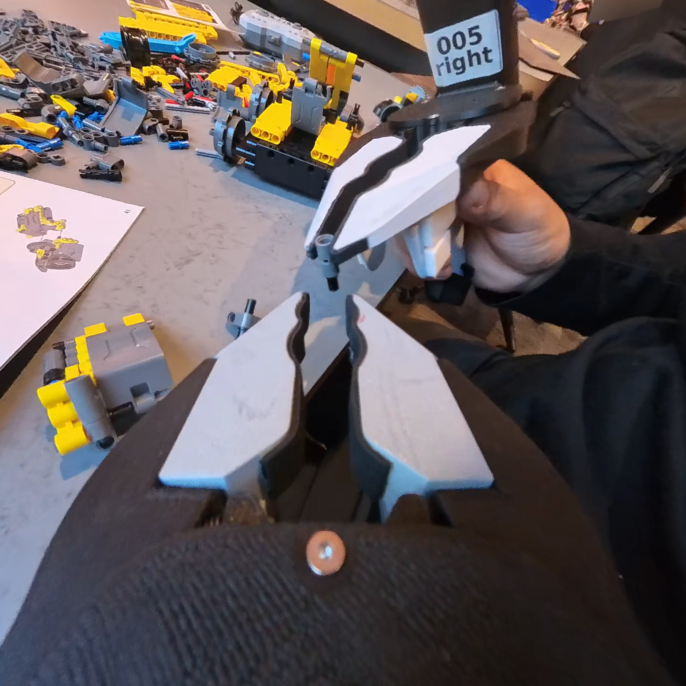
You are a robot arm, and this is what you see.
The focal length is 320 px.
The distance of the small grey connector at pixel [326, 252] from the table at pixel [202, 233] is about 12.9 cm.
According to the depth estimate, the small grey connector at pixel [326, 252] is 12.3 cm from the camera.
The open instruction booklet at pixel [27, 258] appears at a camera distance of 15.9 cm.
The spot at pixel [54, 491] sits 11.6 cm from the camera.
